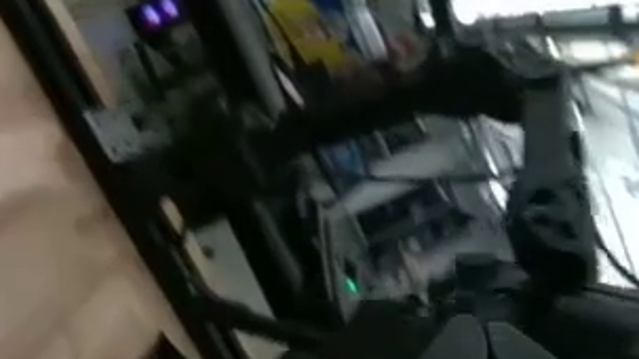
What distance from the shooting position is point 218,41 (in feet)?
3.520

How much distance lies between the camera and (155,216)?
2.413ft

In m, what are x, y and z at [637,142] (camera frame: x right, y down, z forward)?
(2.103, -0.253, 4.287)

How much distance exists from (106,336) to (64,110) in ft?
0.783

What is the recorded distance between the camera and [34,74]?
69.0cm

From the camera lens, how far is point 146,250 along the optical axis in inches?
28.60

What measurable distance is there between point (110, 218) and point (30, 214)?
14.1cm

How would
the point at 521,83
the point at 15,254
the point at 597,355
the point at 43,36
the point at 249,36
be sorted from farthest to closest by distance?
1. the point at 249,36
2. the point at 43,36
3. the point at 521,83
4. the point at 15,254
5. the point at 597,355

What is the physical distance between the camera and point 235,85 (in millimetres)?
1080

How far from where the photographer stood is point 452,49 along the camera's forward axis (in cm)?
61.9

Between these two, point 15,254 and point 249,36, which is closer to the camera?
point 15,254

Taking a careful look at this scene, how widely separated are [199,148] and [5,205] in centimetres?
20.3

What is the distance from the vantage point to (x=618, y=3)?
328.2 cm

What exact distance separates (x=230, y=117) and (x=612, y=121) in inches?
171.54

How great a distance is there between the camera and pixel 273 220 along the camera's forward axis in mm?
1087

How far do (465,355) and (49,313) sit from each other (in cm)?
48.0

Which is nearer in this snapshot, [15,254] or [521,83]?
[15,254]

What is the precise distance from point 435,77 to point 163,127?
28.3cm

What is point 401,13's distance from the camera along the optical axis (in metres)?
1.504

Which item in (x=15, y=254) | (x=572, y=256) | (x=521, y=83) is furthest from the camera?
(x=521, y=83)

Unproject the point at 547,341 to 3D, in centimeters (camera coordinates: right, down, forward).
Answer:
(12.3, 8.7, 35.2)

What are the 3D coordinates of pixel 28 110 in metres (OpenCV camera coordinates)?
(-0.248, -0.057, 0.642)

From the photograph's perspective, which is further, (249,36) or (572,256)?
(249,36)
